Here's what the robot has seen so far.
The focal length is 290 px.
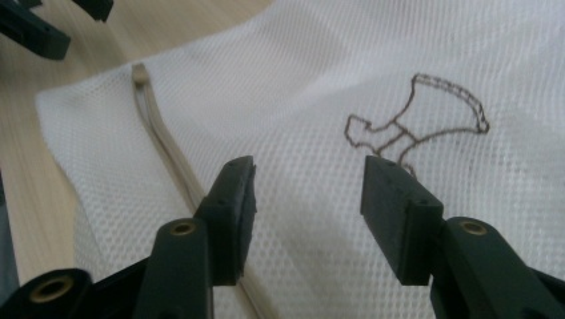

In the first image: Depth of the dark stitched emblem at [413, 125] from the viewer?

18.2 cm

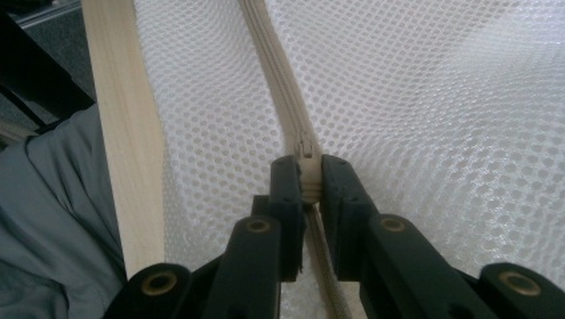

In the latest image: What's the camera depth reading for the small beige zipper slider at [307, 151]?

10.3 cm

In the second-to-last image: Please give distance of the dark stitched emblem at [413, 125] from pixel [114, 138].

20.0 cm

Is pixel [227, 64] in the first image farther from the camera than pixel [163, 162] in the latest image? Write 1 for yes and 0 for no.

1

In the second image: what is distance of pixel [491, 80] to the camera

13.5 cm

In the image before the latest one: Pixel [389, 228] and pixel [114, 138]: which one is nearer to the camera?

pixel [389, 228]

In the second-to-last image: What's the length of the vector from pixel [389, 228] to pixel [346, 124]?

11.4 cm

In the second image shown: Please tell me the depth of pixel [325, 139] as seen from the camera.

13.2 cm

